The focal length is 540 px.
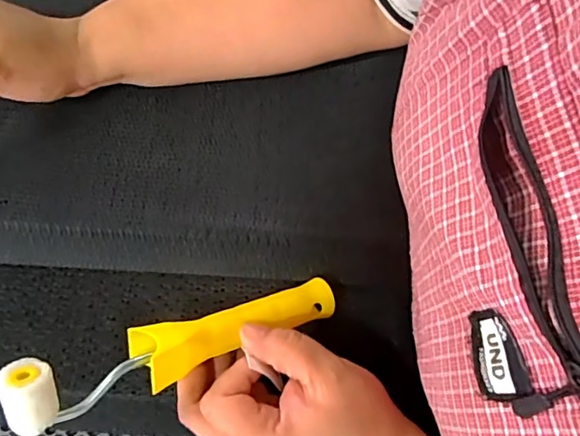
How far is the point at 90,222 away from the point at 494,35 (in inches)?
11.15

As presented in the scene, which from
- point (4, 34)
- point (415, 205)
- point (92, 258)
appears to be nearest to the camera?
point (415, 205)

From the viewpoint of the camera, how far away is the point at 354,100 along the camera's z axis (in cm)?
40.2

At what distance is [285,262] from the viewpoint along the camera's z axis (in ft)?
1.26

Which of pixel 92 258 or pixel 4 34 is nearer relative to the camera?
pixel 4 34

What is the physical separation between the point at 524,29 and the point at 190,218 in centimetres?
24.6

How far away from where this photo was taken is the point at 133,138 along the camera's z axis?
1.307ft

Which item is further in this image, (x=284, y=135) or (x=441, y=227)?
(x=284, y=135)

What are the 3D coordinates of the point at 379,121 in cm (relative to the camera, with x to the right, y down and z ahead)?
(6.4, -7.0, 39.8)

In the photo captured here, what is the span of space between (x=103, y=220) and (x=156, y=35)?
0.440ft

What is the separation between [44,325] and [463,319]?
0.895ft

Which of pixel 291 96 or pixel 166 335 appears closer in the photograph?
pixel 166 335

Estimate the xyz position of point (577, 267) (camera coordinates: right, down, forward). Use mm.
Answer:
(101, 17, 199)

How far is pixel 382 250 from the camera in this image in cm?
38.8

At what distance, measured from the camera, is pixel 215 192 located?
15.53 inches

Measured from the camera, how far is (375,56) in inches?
16.01

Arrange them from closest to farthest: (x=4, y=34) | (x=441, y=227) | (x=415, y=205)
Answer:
1. (x=441, y=227)
2. (x=415, y=205)
3. (x=4, y=34)

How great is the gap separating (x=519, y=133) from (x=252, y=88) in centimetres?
22.9

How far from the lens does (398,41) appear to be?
1.290ft

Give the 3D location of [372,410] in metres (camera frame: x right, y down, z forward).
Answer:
(0.045, 0.105, 0.305)

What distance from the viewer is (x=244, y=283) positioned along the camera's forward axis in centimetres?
38.2

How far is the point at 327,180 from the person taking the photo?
39.5 cm
